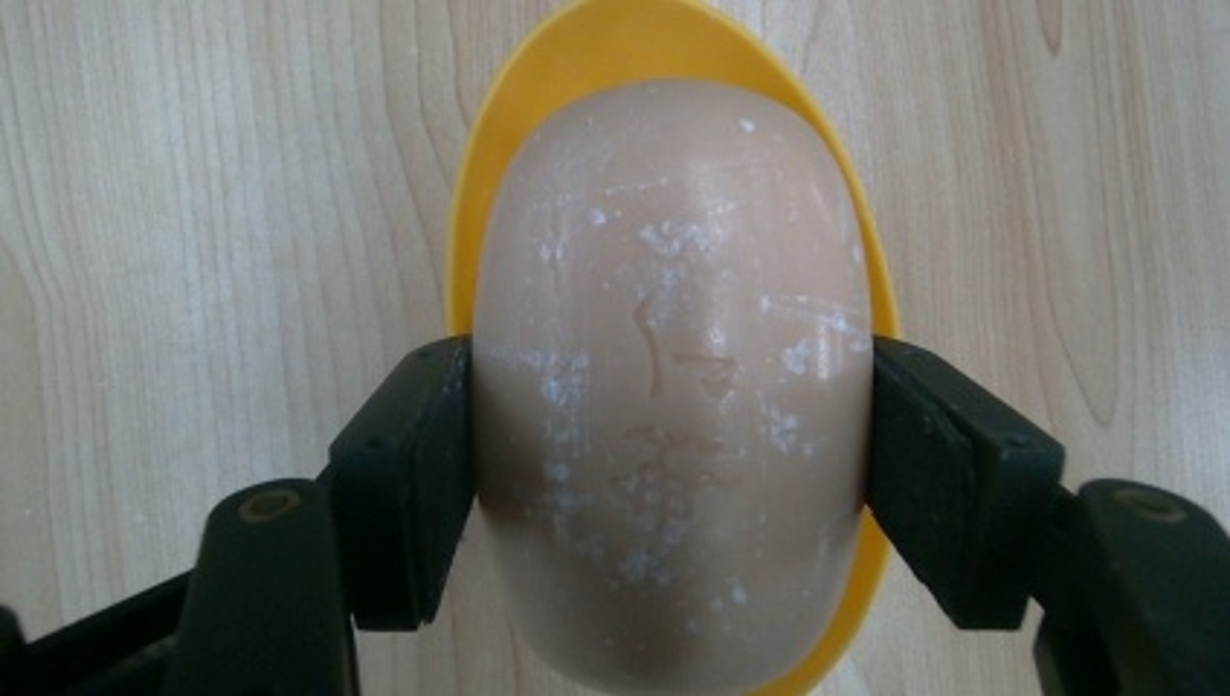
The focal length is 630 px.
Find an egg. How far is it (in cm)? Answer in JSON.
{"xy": [671, 384], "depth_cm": 7.4}
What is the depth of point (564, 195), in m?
0.08
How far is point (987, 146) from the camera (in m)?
0.17
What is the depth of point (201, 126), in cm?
16.5
